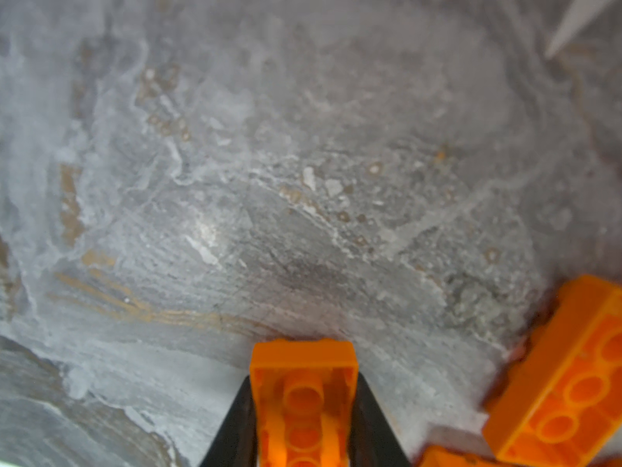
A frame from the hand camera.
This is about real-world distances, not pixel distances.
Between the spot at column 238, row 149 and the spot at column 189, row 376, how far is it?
Roughly 7.8 centimeters in a straight line.
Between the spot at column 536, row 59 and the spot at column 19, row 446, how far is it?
Roughly 21.7 centimeters in a straight line.
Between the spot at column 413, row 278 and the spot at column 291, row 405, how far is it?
Roughly 5.2 centimeters in a straight line.
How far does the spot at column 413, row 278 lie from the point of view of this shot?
8.4 centimeters.
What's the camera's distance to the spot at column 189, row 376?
Estimated at 9.3 centimeters.
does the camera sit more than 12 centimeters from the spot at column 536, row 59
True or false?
False
